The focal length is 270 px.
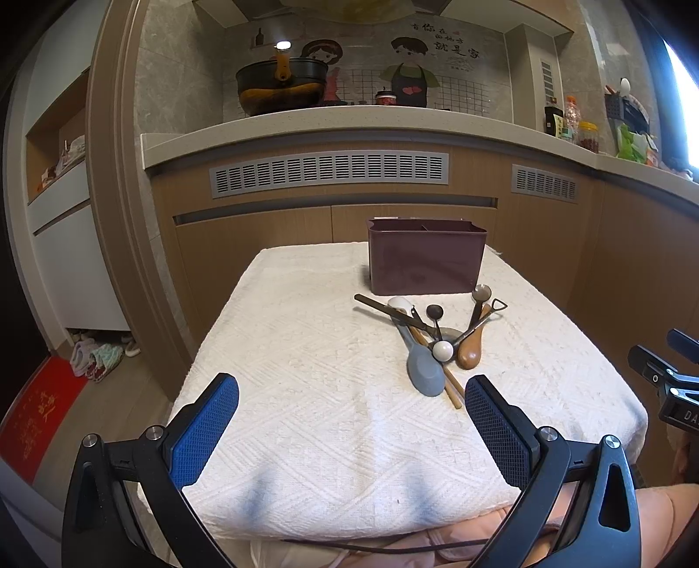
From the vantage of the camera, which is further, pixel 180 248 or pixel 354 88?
pixel 354 88

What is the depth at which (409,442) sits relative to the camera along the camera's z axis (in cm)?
19.8

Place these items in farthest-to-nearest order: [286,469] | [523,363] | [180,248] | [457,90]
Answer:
[457,90], [180,248], [523,363], [286,469]

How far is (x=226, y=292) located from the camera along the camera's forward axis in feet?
2.354

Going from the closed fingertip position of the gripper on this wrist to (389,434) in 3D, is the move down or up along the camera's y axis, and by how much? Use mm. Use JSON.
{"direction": "down", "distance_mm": 84}

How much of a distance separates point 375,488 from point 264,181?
2.068 ft

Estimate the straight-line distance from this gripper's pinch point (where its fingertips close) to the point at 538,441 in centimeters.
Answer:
9.3

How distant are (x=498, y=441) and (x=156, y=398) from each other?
1.144 m

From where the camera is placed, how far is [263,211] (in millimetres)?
619

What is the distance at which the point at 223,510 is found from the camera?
0.449ft

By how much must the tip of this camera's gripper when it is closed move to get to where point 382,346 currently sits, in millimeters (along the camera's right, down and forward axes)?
(38, 25, 184)

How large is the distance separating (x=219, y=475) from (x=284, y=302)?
28.1 centimetres

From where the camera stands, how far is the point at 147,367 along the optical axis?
37.00 inches

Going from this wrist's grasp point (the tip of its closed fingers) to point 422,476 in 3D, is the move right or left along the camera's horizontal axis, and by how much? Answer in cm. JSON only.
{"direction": "right", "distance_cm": 5.6}

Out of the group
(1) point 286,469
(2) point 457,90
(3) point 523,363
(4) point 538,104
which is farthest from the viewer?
(2) point 457,90

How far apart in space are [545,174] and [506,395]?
0.686 metres

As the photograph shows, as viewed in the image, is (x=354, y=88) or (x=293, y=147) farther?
(x=354, y=88)

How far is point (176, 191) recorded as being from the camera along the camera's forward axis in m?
0.570

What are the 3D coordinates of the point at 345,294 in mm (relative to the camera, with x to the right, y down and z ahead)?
(-8, -2, 423)

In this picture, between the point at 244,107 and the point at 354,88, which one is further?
the point at 354,88

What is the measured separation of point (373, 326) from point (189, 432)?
292 mm

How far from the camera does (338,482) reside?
16.9 cm

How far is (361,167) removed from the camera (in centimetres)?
57.4

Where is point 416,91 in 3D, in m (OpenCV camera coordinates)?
(0.289, -0.894, 0.899)

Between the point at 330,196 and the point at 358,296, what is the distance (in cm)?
34.0

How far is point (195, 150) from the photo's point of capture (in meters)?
0.502

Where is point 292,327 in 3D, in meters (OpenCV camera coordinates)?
(-0.076, 0.042, 0.352)
